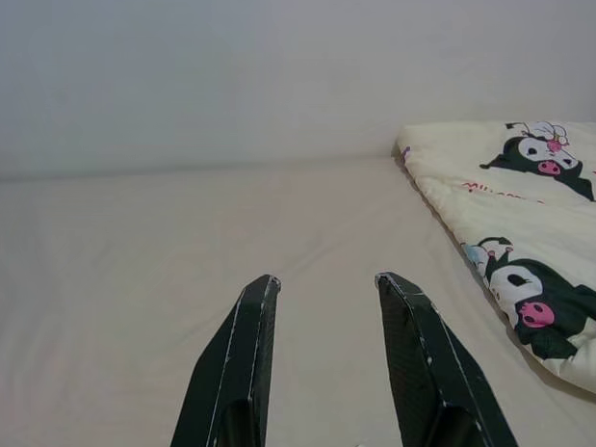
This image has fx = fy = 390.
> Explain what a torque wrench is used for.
A torque wrench is used to tighten a nut or bolt to a specific torque.
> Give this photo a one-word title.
Reaching
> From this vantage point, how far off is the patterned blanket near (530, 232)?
The scene depth at the patterned blanket near (530, 232) is 0.664 meters.
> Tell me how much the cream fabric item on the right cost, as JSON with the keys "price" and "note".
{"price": null, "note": "The photo doesn't show what it cost."}
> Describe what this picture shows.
Two dark gripper fingers reach over a plain pale surface, with a cream fabric item printed with black and white cartoon characters lying at the right.
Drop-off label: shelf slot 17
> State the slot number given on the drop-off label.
The drop-off label gives slot 17.
